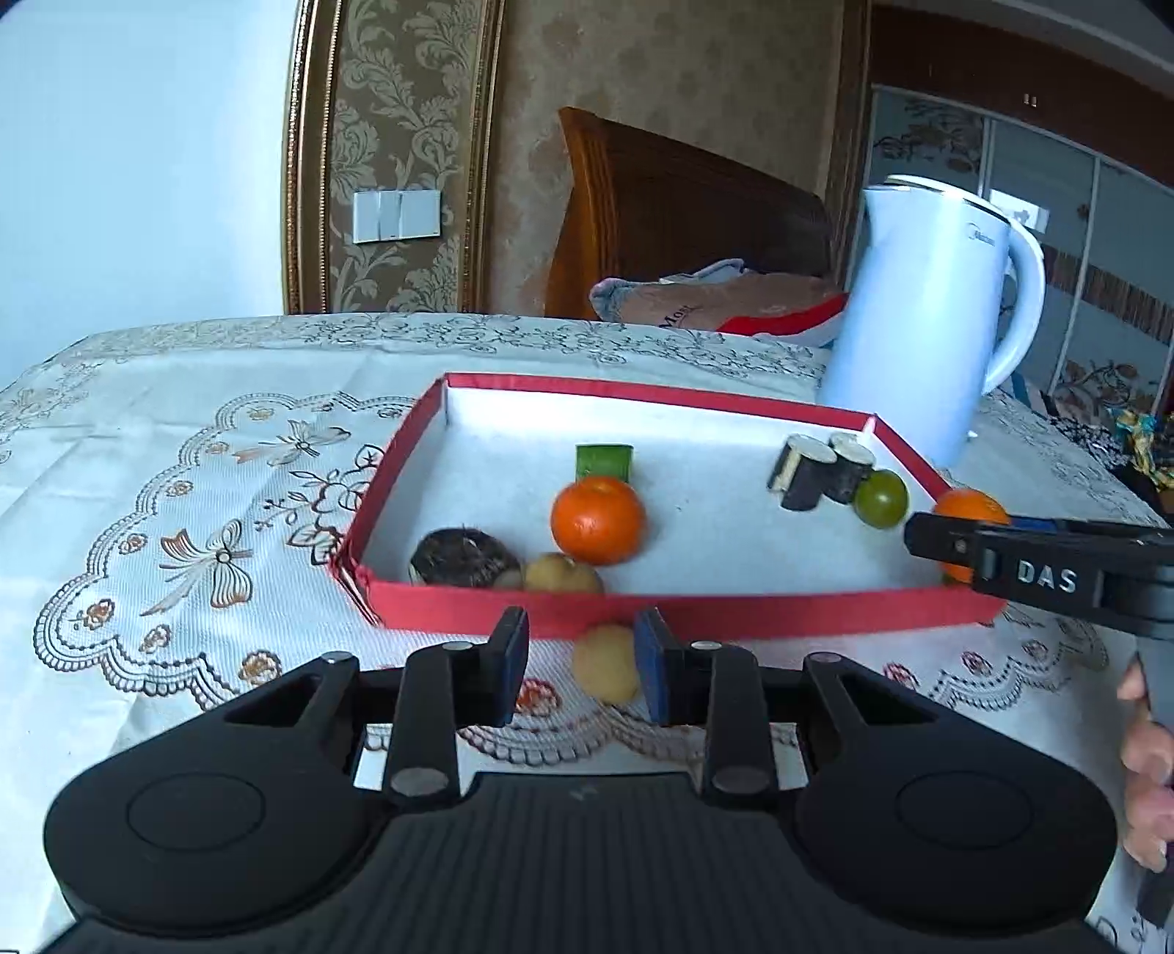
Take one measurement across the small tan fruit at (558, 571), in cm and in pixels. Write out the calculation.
True size: about 2.8 cm
Edge pixels: (524, 571), (597, 573)
Apparent size = sqrt((597 - 524)^2 + (573 - 571)^2) = 73 px
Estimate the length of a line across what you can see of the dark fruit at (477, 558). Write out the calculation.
True size: about 4.2 cm
Edge pixels: (411, 558), (516, 558)
Apparent size = 516 - 411 = 105 px
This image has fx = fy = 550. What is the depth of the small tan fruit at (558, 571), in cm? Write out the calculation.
Distance from the camera = focal length * true size / apparent size = 550 * 2.8 / 73 = 21.1 cm
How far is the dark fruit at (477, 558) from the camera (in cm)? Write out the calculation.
Distance from the camera = focal length * true size / apparent size = 550 * 4.2 / 105 = 22.0 cm
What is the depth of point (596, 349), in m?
0.530
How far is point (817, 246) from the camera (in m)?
2.255
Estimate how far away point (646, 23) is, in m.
1.077
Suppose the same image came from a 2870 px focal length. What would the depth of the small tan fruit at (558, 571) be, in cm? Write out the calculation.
Distance from the camera = focal length * true size / apparent size = 2870 * 2.8 / 73 = 110.1 cm
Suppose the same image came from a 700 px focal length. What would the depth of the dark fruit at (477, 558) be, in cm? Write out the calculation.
Distance from the camera = focal length * true size / apparent size = 700 * 4.2 / 105 = 28.0 cm
